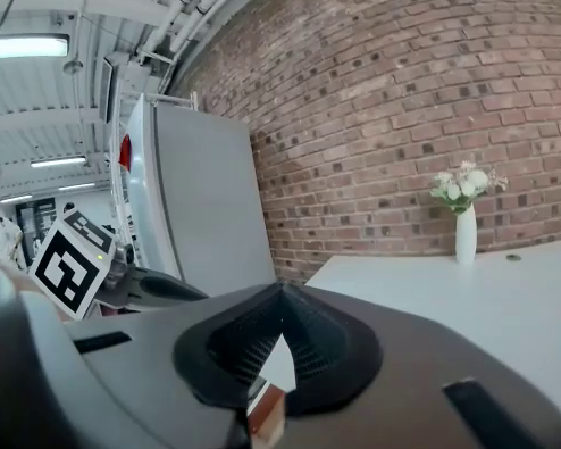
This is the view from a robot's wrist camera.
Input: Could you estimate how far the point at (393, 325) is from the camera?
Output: 2.2 in
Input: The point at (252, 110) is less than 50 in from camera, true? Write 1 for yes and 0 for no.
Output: 1
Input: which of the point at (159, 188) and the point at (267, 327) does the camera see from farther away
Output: the point at (159, 188)
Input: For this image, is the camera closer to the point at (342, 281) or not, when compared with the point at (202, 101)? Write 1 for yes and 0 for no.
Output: 1
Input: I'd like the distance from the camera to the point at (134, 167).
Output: 21.2 in
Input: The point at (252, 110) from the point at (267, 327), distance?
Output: 42.5 in
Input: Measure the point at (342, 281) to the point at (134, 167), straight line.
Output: 35.3 in
